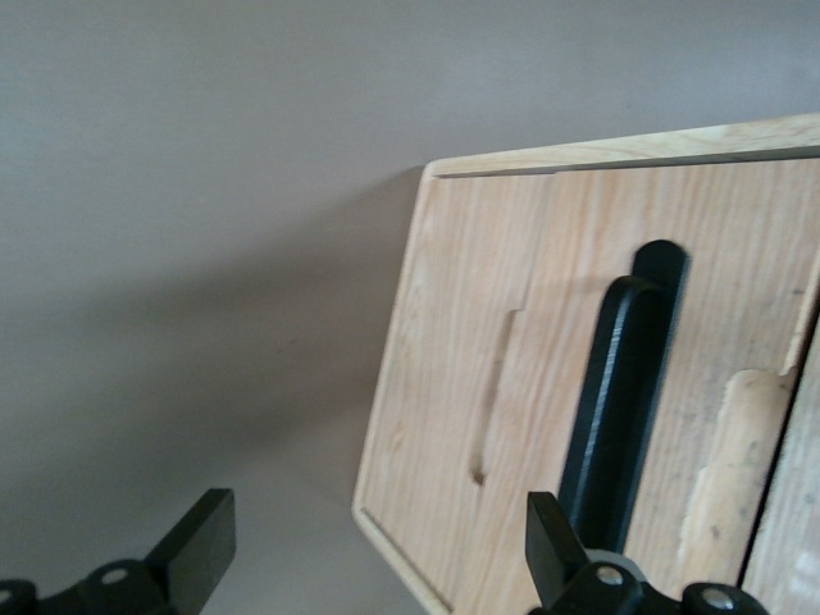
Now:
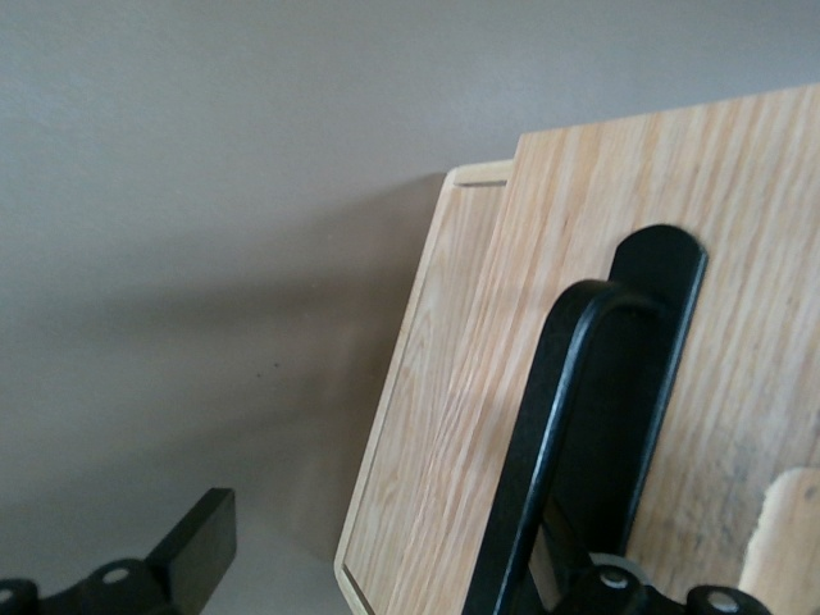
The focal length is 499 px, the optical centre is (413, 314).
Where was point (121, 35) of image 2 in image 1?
[147, 70]
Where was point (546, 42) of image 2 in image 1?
[503, 44]
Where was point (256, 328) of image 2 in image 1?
[274, 311]
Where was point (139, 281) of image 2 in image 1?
[175, 277]
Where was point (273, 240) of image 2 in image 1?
[283, 234]
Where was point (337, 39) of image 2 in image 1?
[325, 57]
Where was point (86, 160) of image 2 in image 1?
[126, 179]
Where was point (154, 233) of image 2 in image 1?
[185, 236]
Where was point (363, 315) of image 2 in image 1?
[362, 294]
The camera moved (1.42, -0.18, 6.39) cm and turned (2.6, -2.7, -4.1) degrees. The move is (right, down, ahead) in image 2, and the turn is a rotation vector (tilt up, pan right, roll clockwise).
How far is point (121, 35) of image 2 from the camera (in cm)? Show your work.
Match in image 1: (147, 70)
Lens distortion: small
Corrected for the turn = (147, 70) rotated by (-2.6, 2.7, 4.1) degrees = (198, 86)
Parallax in x = 198 - 121 = 77 px
Pixels from centre = 198 - 413 = -215 px
Depth = (focal length × move right - pixels from centre × move ahead) / parallax = (499 × 1.42 - (-215) × 6.39) / 77 = (708.58 - (-1373.85)) / 77 = 2082.43 / 77 = 27.0 cm
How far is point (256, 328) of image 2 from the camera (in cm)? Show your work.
Match in image 1: (274, 311)
Lens distortion: small
Corrected for the turn = (274, 311) rotated by (-2.6, 2.7, 4.1) degrees = (299, 325)
Parallax in x = 299 - 256 = 43 px
Pixels from centre = 299 - 413 = -114 px
Depth = (focal length × move right - pixels from centre × move ahead) / parallax = (499 × 1.42 - (-114) × 6.39) / 43 = (708.58 - (-728.46)) / 43 = 1437.04 / 43 = 33.4 cm
